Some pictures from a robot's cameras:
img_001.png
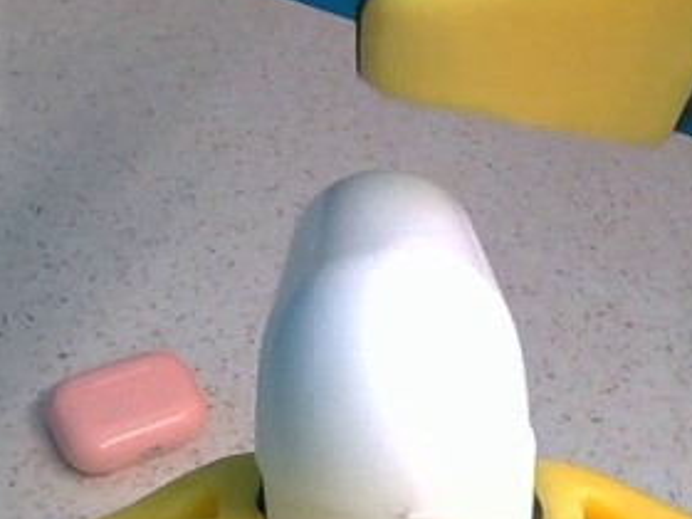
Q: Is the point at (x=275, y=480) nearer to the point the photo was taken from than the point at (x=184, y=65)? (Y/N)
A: Y
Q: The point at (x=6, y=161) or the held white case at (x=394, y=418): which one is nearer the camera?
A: held white case at (x=394, y=418)
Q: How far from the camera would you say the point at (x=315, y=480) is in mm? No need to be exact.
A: 68
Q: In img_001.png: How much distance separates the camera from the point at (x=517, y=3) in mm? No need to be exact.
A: 91
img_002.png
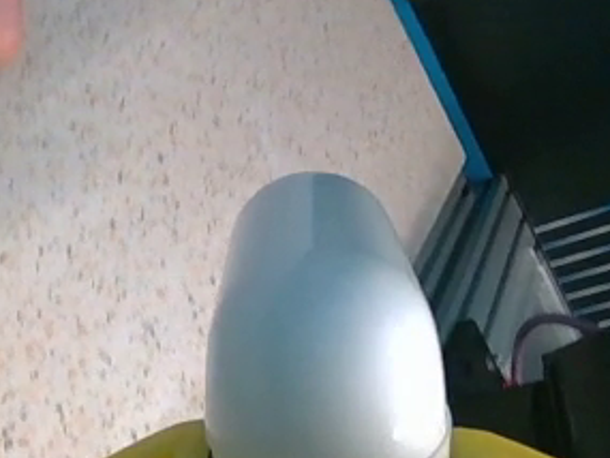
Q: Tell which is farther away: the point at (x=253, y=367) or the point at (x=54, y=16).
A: point at (x=54, y=16)
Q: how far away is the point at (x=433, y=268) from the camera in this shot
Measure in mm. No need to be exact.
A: 599
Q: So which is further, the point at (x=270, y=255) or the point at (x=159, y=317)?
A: point at (x=159, y=317)
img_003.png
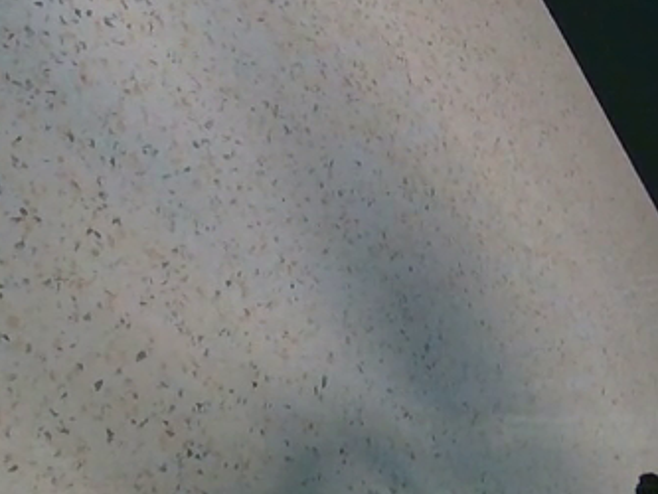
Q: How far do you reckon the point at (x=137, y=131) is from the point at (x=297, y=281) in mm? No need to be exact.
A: 94
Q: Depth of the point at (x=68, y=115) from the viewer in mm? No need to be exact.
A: 237
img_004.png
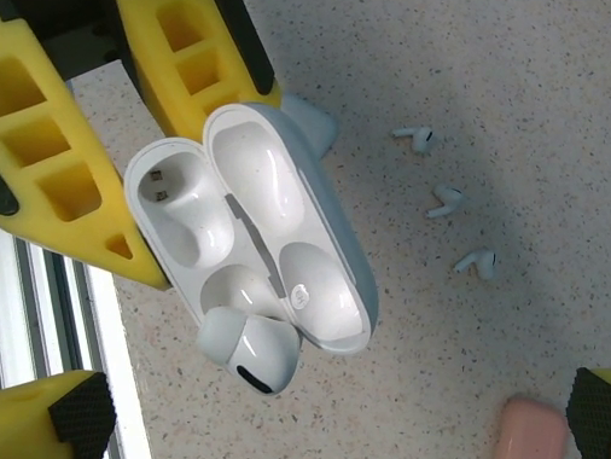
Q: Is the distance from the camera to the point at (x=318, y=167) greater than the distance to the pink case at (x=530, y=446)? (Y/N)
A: N
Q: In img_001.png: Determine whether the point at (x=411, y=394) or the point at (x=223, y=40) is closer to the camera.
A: point at (x=411, y=394)
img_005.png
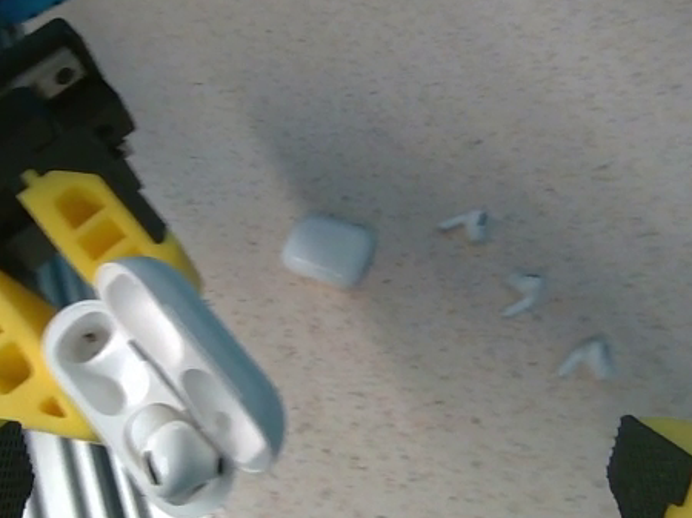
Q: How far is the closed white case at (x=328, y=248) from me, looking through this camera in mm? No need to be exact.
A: 405
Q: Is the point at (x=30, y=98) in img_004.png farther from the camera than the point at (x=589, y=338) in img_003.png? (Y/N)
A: N
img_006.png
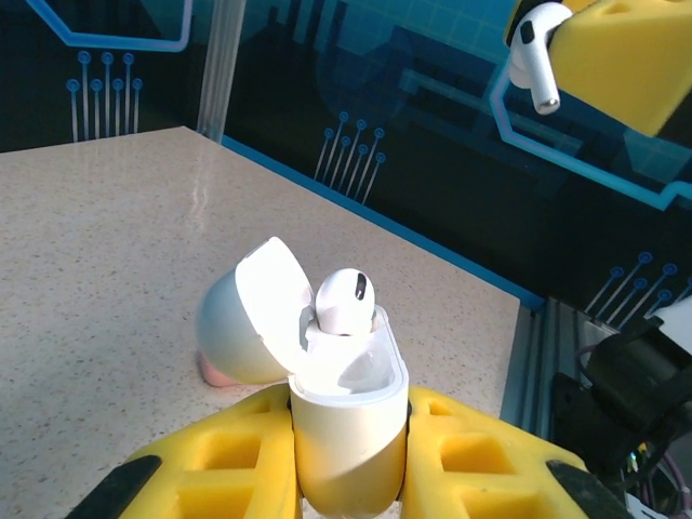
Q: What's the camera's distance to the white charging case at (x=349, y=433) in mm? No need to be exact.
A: 66
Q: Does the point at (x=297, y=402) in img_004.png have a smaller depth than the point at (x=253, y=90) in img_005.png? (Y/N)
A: Y
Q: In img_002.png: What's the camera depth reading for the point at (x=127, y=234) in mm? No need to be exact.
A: 331
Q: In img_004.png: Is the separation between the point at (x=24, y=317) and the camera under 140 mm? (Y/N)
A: N
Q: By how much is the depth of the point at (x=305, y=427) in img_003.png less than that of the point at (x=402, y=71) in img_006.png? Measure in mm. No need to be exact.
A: 381
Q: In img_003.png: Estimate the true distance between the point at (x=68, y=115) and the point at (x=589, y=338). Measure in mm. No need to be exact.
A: 436
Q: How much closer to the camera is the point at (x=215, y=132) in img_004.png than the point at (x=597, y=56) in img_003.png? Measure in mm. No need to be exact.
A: 552
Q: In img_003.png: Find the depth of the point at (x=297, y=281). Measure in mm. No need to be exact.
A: 316
